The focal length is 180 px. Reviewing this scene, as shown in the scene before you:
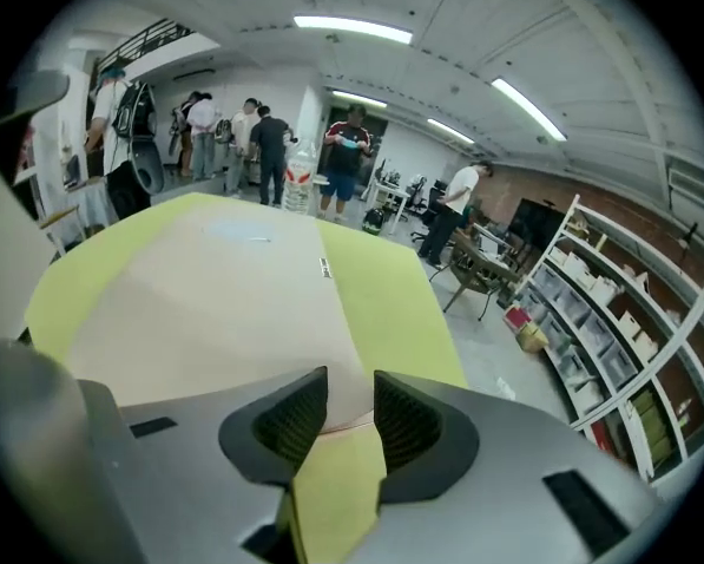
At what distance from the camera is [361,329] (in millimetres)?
249

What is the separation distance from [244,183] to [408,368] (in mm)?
4566

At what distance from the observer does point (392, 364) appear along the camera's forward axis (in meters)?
0.215

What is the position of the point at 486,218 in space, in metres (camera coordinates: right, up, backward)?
(3.354, 1.586, -3.693)

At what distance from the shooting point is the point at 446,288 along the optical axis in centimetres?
211.1

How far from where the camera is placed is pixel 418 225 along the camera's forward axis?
439.5 centimetres

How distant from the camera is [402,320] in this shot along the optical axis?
286mm

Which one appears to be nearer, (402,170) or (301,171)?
(301,171)

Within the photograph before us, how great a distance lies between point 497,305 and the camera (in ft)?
7.363

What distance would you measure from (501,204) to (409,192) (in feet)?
7.405

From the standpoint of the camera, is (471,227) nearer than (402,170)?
Yes

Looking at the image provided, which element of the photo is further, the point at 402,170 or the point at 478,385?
the point at 402,170

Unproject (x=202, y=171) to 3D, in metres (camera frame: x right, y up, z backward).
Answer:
(-2.674, 1.990, -2.307)

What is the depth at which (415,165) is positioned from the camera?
4811mm

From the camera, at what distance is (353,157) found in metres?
1.945

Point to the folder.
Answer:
(209, 295)

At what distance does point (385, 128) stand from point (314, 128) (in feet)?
7.052

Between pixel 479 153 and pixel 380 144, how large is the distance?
9.832 ft
